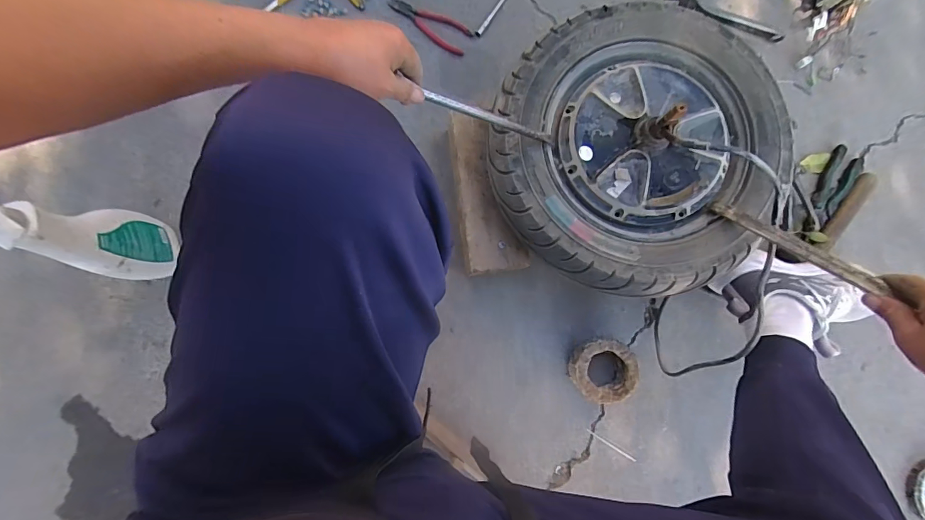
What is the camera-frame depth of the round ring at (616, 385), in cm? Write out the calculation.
Edges: (567, 371), (639, 371)
Actual span across the view: about 11.4 cm
Span in pixels = 639 - 567 = 72 px
Focal length: about 410 px
Depth = focal length * actual span / span in pixels = 410 * 11.4 / 72 = 64.9 cm
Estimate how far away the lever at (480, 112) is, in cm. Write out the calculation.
Edges: (397, 74), (551, 141)
Actual span across the view: about 18.9 cm
Span in pixels = sqrt((551 - 397)^2 + (141 - 74)^2) = 168 px
Depth = focal length * actual span / span in pixels = 410 * 18.9 / 168 = 46.1 cm
